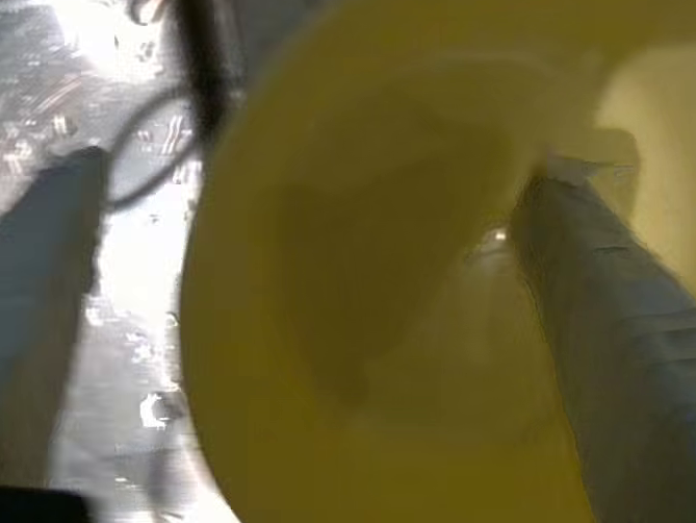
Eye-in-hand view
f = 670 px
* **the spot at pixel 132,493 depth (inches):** 15.5
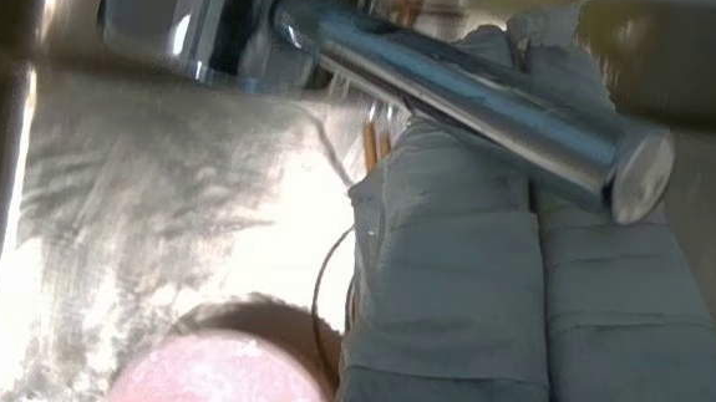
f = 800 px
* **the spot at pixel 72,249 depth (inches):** 18.2
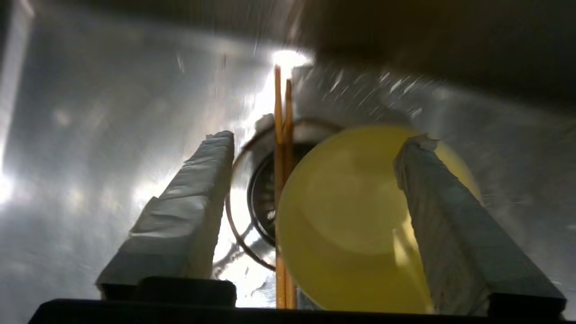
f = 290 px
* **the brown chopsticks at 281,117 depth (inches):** 8.6
